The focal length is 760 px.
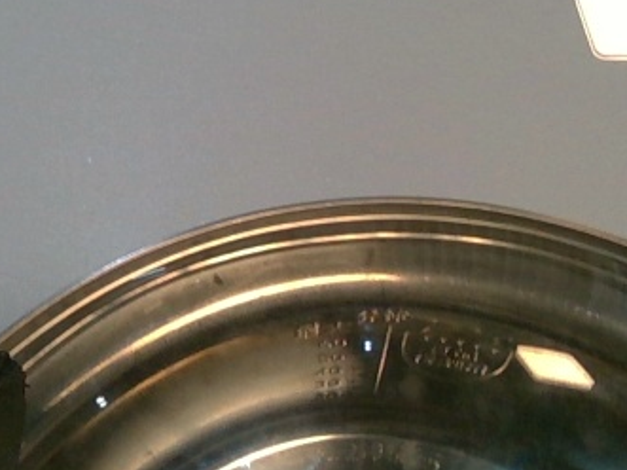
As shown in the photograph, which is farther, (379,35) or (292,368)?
(379,35)

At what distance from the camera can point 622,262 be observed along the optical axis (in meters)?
0.179

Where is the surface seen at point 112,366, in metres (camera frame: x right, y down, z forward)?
(-0.045, 0.029, 0.167)

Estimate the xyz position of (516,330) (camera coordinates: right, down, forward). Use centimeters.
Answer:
(5.0, 2.4, 19.1)

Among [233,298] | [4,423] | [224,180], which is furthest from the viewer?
[224,180]

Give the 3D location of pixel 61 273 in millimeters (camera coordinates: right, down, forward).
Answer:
(-115, 18, 339)

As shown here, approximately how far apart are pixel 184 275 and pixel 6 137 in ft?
0.862

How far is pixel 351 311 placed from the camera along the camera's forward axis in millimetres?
187

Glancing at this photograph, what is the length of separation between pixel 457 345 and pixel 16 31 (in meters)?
0.357

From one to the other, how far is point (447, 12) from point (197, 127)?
16.7 centimetres

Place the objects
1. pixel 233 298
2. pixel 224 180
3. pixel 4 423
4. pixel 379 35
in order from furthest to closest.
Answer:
pixel 379 35 > pixel 224 180 > pixel 233 298 > pixel 4 423

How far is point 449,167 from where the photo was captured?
378 mm

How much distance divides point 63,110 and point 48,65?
0.040 metres

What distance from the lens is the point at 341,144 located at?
15.22 inches

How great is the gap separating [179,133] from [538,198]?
18.2cm

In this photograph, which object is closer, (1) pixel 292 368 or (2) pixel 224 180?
(1) pixel 292 368

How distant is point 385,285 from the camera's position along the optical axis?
0.182 meters

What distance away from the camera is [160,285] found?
0.555ft

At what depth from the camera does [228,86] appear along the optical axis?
41.2cm

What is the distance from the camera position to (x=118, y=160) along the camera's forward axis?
0.380 metres

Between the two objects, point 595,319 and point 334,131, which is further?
point 334,131

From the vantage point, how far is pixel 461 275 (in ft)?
0.598

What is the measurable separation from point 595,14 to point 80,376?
39.0cm
